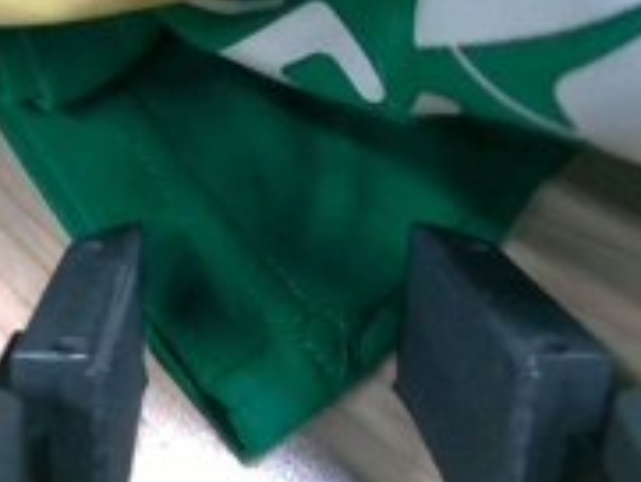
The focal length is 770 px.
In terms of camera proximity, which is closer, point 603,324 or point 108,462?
point 108,462

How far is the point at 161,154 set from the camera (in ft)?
0.41

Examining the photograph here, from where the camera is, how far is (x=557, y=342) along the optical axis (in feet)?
0.22

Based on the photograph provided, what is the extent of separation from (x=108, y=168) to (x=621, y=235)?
0.280ft

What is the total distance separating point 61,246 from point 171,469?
4.0 centimetres

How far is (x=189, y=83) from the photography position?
135 mm

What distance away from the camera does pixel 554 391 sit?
66 millimetres

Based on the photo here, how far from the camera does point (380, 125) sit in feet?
0.44

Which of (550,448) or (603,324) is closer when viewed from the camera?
(550,448)

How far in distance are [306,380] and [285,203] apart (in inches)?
1.20

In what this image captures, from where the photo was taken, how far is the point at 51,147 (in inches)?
4.92

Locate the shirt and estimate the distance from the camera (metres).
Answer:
(260, 221), 0.124 metres

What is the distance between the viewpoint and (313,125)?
133 mm

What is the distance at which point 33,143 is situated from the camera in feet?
0.41

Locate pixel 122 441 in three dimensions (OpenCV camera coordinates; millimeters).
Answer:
(-20, 20, 75)

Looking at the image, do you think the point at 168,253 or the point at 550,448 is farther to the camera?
the point at 168,253

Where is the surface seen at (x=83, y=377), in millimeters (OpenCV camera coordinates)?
(-20, 12, 64)
